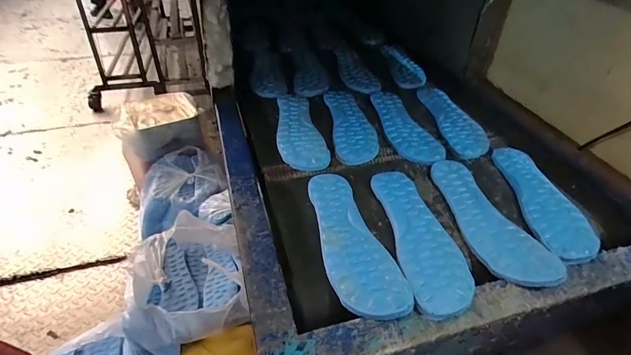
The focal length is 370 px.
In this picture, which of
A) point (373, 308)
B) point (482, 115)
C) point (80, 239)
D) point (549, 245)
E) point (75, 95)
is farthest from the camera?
point (75, 95)

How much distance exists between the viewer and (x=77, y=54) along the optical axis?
2294 mm

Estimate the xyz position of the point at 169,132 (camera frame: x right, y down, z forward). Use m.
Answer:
(-0.543, -0.167, 1.365)

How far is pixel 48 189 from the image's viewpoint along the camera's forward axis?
1.535 metres

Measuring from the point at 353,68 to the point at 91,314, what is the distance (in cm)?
107.5

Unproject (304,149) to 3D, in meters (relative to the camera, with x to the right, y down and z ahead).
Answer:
(-0.018, -0.047, 0.610)

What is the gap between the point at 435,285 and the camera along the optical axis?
1.341 ft

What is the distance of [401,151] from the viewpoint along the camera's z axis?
63.0cm

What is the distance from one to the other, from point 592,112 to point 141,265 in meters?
1.029

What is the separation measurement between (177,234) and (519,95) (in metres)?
0.884

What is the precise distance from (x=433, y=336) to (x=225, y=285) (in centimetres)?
52.8

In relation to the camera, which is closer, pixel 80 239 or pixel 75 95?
pixel 80 239

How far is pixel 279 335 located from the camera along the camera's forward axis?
0.369 metres

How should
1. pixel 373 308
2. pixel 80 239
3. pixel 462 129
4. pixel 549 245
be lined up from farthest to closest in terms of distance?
pixel 80 239
pixel 462 129
pixel 549 245
pixel 373 308

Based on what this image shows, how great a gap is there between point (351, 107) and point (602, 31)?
504mm

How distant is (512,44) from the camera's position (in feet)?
2.610

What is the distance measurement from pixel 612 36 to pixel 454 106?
31.8 cm

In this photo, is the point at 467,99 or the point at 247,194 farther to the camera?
the point at 467,99

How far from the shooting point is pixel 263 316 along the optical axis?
1.263ft

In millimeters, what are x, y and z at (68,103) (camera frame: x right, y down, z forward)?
(-1374, -411, 2038)

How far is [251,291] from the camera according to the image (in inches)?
16.05

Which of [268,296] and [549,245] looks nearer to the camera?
[268,296]

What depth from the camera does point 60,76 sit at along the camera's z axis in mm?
2287
